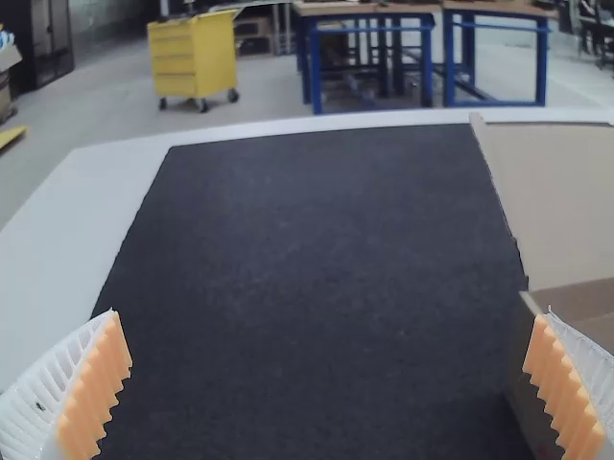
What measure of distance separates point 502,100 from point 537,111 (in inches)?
109.28

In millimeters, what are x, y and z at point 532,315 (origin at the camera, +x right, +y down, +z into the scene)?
(125, 47, 304)

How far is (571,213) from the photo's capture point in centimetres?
34.9

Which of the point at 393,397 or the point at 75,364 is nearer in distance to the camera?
the point at 75,364

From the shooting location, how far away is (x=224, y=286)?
1.688ft

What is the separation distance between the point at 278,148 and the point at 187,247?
1.170 ft

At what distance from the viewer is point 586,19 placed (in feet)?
21.219

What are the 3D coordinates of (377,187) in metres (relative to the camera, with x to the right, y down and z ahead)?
(0.064, -0.072, 0.722)

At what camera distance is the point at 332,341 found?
1.411 feet

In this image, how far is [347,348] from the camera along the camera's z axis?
1.387 ft

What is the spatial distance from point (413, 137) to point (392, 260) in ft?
1.425

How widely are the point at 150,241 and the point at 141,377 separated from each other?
25.4 cm

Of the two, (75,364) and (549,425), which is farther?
(549,425)

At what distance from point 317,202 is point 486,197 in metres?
0.224

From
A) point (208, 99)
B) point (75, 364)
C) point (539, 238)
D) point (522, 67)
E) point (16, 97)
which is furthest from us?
point (16, 97)

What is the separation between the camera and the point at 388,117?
1058mm

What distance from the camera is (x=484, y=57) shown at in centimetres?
604.7

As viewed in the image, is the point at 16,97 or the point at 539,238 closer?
the point at 539,238

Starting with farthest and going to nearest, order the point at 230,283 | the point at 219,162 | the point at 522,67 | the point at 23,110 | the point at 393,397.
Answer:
the point at 23,110, the point at 522,67, the point at 219,162, the point at 230,283, the point at 393,397

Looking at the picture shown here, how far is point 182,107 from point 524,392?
16.246 feet

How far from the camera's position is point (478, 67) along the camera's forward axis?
5286mm

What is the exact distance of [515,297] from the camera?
469mm

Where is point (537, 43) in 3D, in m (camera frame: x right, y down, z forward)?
(1.401, -1.329, 3.104)
